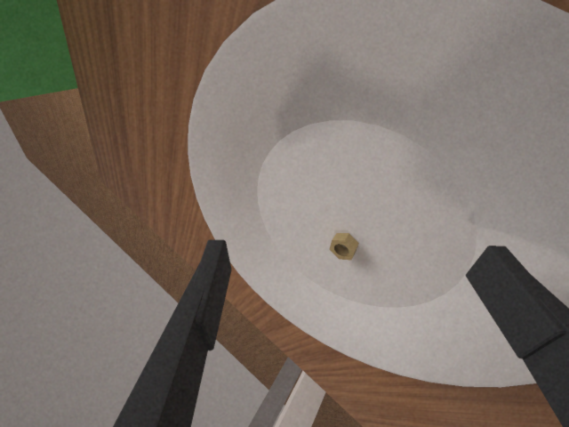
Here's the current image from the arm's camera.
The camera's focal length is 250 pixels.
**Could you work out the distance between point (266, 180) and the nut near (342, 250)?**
2.9 inches

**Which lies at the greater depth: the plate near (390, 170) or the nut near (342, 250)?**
the nut

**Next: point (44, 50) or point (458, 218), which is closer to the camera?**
point (458, 218)

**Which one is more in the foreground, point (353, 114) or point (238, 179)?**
point (353, 114)

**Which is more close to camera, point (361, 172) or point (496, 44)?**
point (496, 44)

